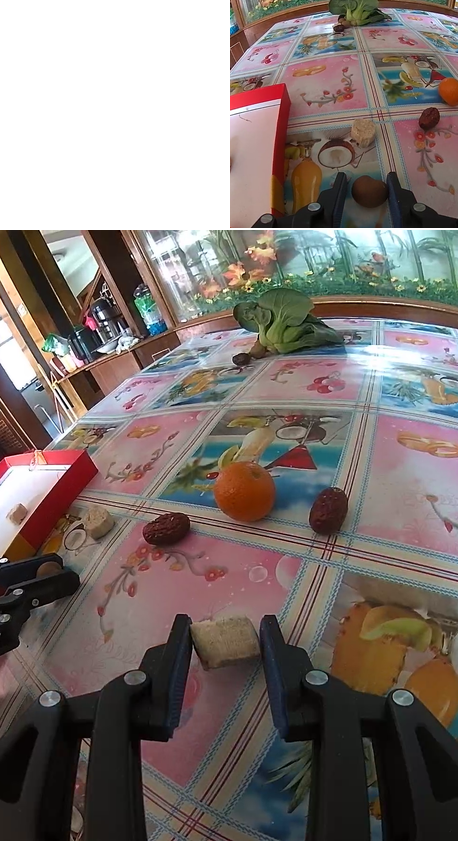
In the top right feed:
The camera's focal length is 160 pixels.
Question: What's the actual width across the round beige cake at pixel (363, 132)?
Answer: Approx. 22 millimeters.

Question: Which lies at the greater depth: the brown rounded fruit at pixel (370, 194) or the bok choy at pixel (357, 7)?
Answer: The bok choy.

Question: Guess how far the red box at pixel (283, 112) is from the lens.
Answer: Approx. 148 millimeters.

Question: Is the breadth of the brown rounded fruit at pixel (370, 194) smaller than 40 millimeters?
Answer: Yes.

